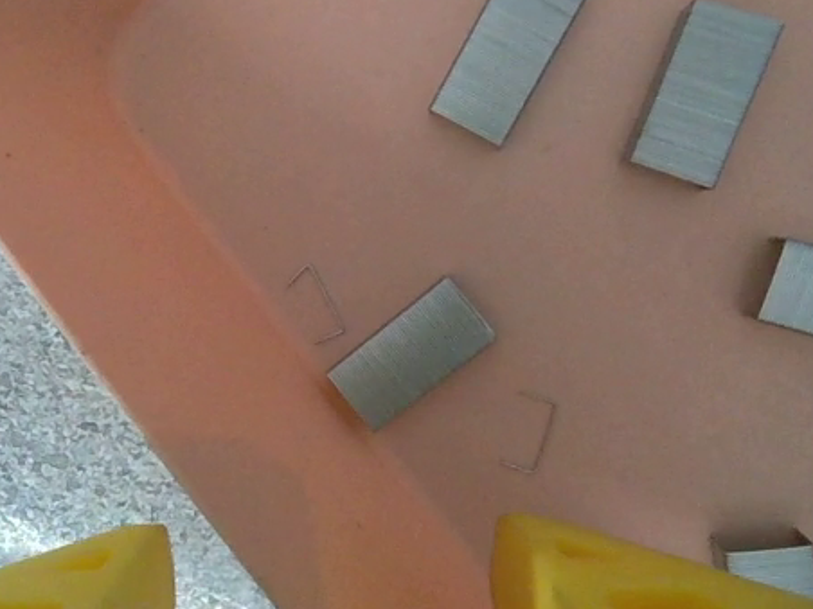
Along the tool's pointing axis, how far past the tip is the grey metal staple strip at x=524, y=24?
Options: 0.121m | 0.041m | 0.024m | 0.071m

0.041m

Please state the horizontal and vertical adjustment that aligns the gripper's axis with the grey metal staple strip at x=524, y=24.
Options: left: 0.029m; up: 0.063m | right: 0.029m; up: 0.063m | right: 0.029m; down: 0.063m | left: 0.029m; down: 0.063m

right: 0.029m; up: 0.063m

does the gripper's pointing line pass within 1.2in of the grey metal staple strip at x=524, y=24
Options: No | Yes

No

